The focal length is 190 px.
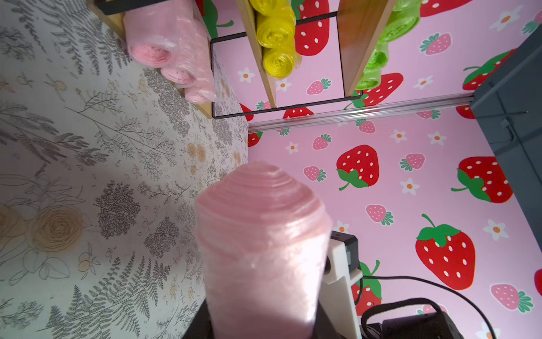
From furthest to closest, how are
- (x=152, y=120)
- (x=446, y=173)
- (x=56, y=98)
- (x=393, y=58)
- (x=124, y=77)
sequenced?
(x=446, y=173) → (x=393, y=58) → (x=152, y=120) → (x=124, y=77) → (x=56, y=98)

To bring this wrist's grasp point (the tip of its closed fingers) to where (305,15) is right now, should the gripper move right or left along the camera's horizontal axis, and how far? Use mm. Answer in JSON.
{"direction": "right", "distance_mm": 111}

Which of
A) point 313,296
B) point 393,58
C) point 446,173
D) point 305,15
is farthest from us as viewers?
point 446,173

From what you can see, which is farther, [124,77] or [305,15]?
[305,15]

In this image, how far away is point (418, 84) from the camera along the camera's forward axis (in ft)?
2.346

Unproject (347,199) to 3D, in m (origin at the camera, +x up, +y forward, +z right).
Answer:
(-0.088, 0.744, 0.328)

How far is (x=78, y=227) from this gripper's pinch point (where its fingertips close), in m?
0.202

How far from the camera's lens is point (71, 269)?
0.177m

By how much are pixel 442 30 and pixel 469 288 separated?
0.727 m

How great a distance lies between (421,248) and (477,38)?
62.6 centimetres

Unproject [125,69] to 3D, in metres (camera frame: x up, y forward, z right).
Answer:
(0.133, 0.252, -0.184)

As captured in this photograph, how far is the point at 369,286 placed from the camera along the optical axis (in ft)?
2.108

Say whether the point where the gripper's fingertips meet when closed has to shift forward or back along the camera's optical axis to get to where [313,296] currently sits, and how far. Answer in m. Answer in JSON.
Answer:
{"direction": "back", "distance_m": 0.026}

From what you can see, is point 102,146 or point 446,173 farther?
point 446,173

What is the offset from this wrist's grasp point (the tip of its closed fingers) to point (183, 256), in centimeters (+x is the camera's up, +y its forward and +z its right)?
(-8.3, 24.3, -14.4)

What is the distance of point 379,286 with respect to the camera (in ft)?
2.088

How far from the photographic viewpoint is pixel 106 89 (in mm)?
223

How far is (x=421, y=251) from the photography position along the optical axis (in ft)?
2.099

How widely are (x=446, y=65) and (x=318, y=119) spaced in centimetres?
44.3

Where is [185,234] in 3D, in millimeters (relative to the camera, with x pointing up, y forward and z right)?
(-101, 347, -143)

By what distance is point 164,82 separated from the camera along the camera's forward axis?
324mm

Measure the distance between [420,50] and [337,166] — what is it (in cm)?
43.0

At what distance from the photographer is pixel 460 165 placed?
0.698m

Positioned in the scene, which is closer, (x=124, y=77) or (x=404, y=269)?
(x=124, y=77)

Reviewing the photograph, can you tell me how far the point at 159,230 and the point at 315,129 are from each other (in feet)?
2.471

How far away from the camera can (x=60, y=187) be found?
17.3cm

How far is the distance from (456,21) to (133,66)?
0.801 m
